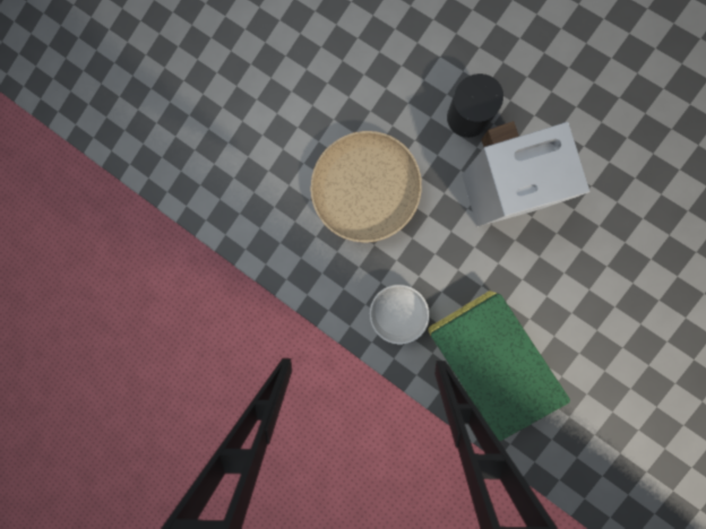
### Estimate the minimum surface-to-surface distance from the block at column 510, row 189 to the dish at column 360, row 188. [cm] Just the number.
4.2

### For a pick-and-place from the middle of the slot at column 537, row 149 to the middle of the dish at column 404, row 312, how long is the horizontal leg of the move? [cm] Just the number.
16.7

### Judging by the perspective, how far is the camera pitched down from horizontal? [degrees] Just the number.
83

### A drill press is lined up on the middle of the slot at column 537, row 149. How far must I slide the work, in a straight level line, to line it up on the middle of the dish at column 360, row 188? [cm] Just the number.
13.4

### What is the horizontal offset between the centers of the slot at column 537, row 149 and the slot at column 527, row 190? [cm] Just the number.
3.1

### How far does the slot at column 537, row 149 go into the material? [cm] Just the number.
0.9

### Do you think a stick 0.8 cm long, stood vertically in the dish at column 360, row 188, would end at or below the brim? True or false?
True

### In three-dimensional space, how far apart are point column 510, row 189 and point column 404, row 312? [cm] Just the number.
14.7

